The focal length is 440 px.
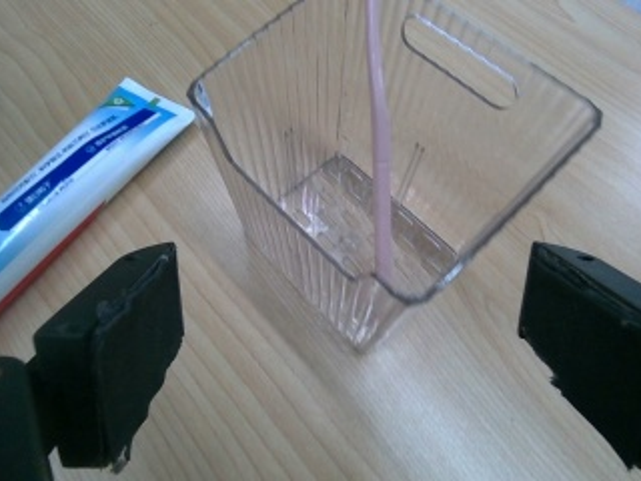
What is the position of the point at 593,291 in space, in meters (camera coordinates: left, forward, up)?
(-0.048, 0.077, -0.009)

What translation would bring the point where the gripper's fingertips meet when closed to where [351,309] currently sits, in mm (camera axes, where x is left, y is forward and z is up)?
(-5, 58, -21)

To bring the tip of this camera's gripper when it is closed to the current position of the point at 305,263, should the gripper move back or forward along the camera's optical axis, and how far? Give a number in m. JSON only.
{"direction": "forward", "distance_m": 0.064}

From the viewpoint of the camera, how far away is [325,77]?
0.678 ft

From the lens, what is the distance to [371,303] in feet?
0.473

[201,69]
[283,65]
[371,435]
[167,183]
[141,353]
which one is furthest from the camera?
[201,69]

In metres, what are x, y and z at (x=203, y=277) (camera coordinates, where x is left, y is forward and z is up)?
(0.063, 0.234, -0.020)

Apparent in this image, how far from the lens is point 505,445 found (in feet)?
0.661

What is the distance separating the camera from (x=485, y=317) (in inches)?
8.95

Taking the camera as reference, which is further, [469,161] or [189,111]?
[189,111]

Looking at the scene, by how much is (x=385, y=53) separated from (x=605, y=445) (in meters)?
0.206

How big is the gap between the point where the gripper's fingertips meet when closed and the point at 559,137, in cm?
9.5

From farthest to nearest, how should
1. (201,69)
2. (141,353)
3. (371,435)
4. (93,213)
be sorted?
1. (201,69)
2. (93,213)
3. (371,435)
4. (141,353)

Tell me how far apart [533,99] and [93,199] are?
0.216 meters

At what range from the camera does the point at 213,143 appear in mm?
161

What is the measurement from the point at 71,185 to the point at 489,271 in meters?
0.229

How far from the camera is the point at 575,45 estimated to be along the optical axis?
317 mm

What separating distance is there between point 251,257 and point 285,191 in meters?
0.043

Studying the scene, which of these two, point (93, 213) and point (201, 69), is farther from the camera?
point (201, 69)

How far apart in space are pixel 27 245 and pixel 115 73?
14.4 cm

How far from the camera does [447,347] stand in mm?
220

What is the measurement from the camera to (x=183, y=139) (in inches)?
10.73

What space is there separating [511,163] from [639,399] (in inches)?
4.97

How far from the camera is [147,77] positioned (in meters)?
0.295

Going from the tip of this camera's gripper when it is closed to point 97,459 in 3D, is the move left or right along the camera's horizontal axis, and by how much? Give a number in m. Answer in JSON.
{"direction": "left", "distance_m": 0.041}

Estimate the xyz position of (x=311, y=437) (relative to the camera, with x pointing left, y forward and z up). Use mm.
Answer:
(4, 201, -91)

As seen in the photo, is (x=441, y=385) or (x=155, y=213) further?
(x=155, y=213)
